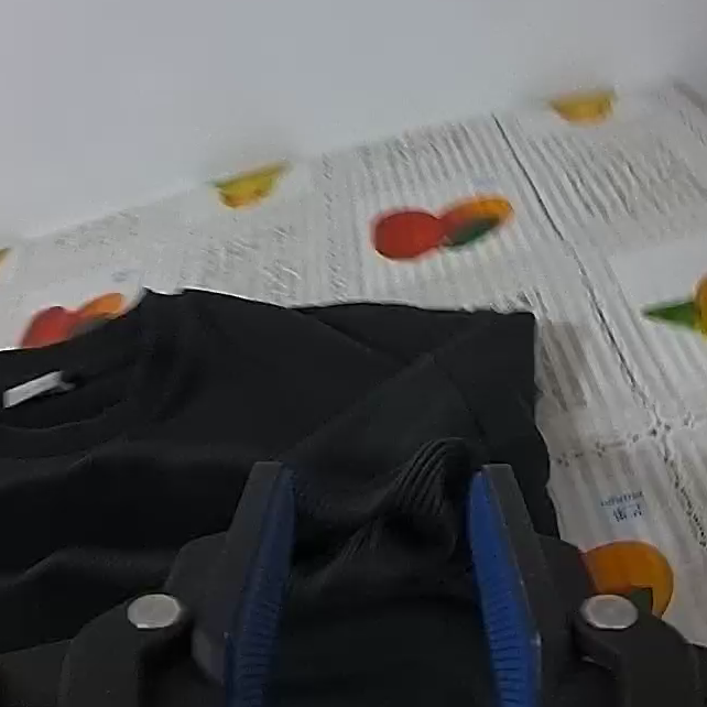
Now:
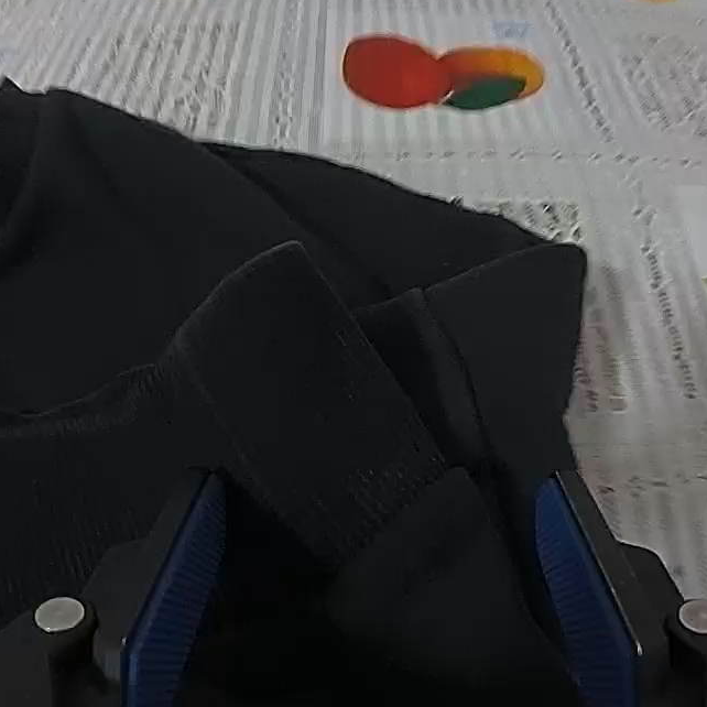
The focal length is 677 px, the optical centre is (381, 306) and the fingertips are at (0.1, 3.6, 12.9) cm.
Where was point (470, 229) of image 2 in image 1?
[464, 319]
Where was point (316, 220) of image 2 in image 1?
[373, 340]
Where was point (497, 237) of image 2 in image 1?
[481, 320]
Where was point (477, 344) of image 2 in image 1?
[465, 375]
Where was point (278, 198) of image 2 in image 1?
[347, 333]
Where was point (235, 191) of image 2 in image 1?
[320, 334]
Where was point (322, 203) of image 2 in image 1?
[371, 326]
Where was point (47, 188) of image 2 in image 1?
[194, 354]
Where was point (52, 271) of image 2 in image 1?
[209, 399]
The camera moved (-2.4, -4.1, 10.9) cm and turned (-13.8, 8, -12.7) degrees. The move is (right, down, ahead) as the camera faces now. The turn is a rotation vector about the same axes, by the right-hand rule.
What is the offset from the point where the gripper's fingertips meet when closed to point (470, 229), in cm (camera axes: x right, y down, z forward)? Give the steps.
In image 1: (464, 319)
Lens distortion: small
With the camera's turn undone = (464, 319) rotated by (13.8, -8, 12.7) degrees = (384, 163)
Shift in x = 384 - 470 = -86 px
Pixels from centre = 384 - 381 = 3 px
Depth = (focal length × move right - pixels from centre × move ahead) / shift = (677 × (-2.4) - 3 × 10.9) / (-86) = (-1624.8 - 32.7) / (-86) = -1657.5 / (-86) = 19.3 cm
Right of the camera = (x - centre x) × depth / focal length = (470 - 381) × 19.3 / 677 = 2.5 cm
Down from the camera = (y - centre y) × depth / focal length = (229 - 306) × 19.3 / 677 = -2.2 cm
From the fingertips = (right, down, depth) - fingertips = (2.5, -2.2, 19.3) - (0.1, 3.6, 12.9) = (2.4, -5.8, 6.4) cm
Between the fingers? no
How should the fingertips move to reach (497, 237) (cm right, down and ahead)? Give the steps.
In image 1: (481, 320)
Lens distortion: small
With the camera's turn undone = (481, 320) rotated by (13.8, -8, 12.7) degrees = (400, 168)
Shift in x = 400 - 497 = -97 px
Pixels from centre = 400 - 381 = 19 px
Depth = (focal length × move right - pixels from centre × move ahead) / shift = (677 × (-2.4) - 19 × 10.9) / (-97) = (-1624.8 - 207.1) / (-97) = -1831.9 / (-97) = 18.9 cm
Right of the camera = (x - centre x) × depth / focal length = (497 - 381) × 18.9 / 677 = 3.2 cm
Down from the camera = (y - centre y) × depth / focal length = (237 - 306) × 18.9 / 677 = -1.9 cm
From the fingertips = (right, down, depth) - fingertips = (3.2, -1.9, 18.9) - (0.1, 3.6, 12.9) = (3.1, -5.5, 6.0) cm
Between the fingers? no
